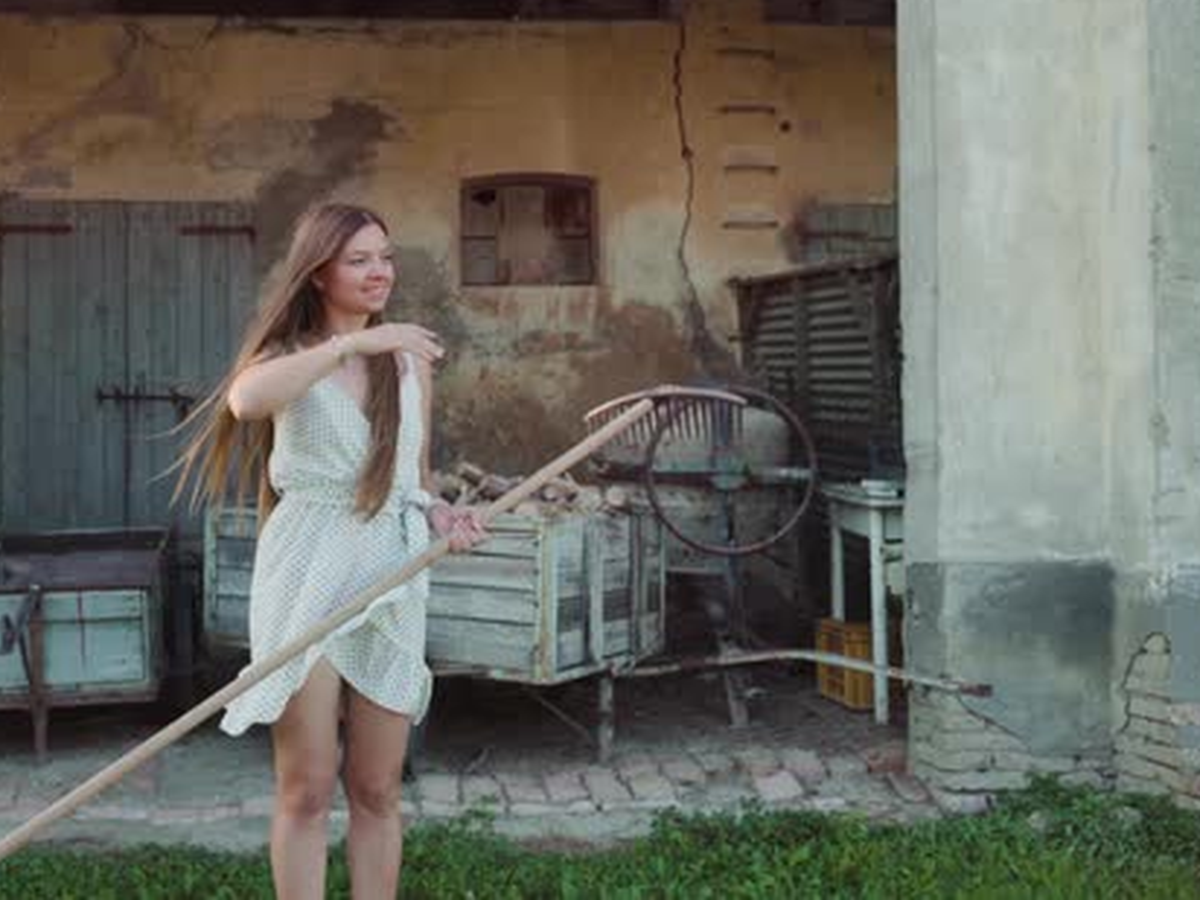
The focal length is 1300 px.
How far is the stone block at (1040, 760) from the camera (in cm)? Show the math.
Endpoints: (994, 759), (1073, 765)
True span ≈ 28.4 cm
Span in the image = √((1073 - 994)² + (765 - 759)²) = 79 px
Distance = focal length × true span / span in the image = 1300 × 28.4 / 79 = 467.3 cm
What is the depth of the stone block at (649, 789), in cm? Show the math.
Endpoints: (630, 788), (676, 788)
True span ≈ 17.4 cm
Span in the image = 676 - 630 = 46 px
Distance = focal length × true span / span in the image = 1300 × 17.4 / 46 = 491.7 cm
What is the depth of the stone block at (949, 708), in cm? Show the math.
Endpoints: (908, 712), (1002, 728)
True span ≈ 34.7 cm
Span in the image = √((1002 - 908)² + (728 - 712)²) = 95 px
Distance = focal length × true span / span in the image = 1300 × 34.7 / 95 = 474.8 cm
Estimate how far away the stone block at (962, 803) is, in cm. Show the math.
Endpoints: (929, 795), (994, 800)
True span ≈ 23.2 cm
Span in the image = √((994 - 929)² + (800 - 795)²) = 65 px
Distance = focal length × true span / span in the image = 1300 × 23.2 / 65 = 464.0 cm
